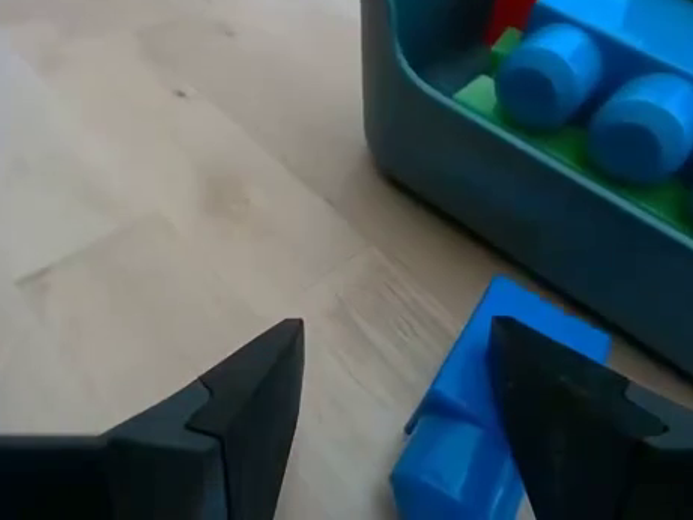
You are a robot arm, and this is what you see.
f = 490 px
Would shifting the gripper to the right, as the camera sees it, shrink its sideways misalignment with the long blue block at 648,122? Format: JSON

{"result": "yes"}

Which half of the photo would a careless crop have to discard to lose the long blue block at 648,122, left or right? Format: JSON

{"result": "right"}

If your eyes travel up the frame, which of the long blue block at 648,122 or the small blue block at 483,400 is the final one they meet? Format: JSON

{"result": "the long blue block"}

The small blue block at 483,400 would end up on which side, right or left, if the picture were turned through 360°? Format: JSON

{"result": "right"}

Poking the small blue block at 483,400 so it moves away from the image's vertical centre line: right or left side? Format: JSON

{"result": "left"}

